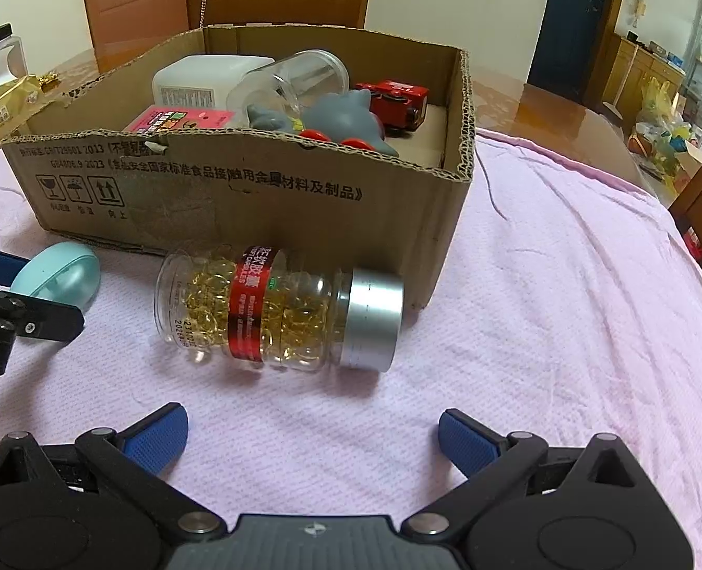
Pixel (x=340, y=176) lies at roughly 0.14 m from the camera.
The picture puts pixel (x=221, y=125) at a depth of 0.24 m.
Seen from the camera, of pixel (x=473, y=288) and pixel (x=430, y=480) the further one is pixel (x=473, y=288).
